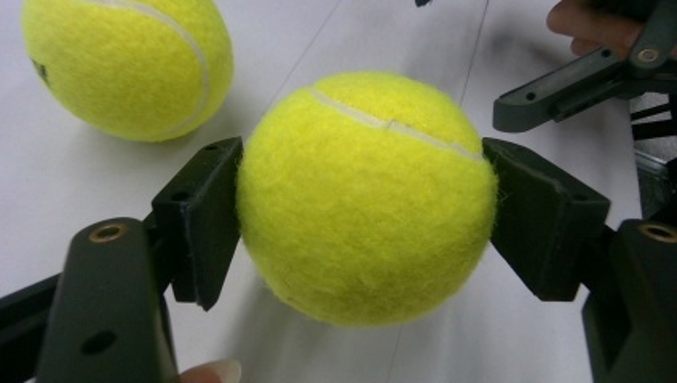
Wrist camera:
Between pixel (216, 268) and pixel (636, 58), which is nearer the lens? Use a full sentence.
The nearer to the camera, of pixel (636, 58) and pixel (216, 268), is pixel (216, 268).
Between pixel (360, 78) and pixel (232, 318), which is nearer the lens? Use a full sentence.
The nearer to the camera, of pixel (232, 318) and pixel (360, 78), is pixel (360, 78).
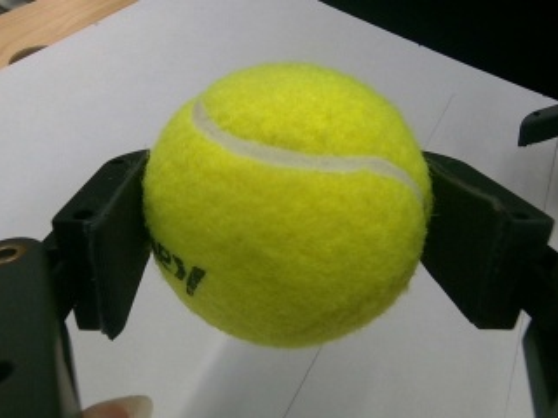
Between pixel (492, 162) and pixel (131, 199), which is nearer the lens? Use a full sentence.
The nearer to the camera, of pixel (131, 199) and pixel (492, 162), is pixel (131, 199).
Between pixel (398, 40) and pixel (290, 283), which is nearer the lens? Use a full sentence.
The nearer to the camera, of pixel (290, 283) and pixel (398, 40), is pixel (290, 283).
